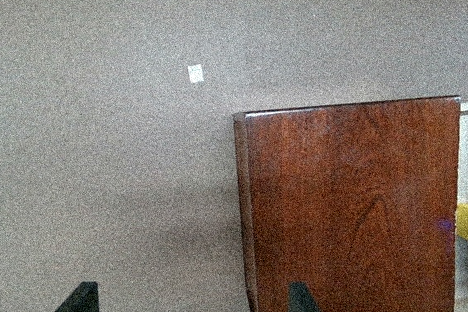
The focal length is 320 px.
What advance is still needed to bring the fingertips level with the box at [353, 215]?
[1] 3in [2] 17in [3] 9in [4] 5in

3

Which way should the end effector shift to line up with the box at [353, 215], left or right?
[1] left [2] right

2

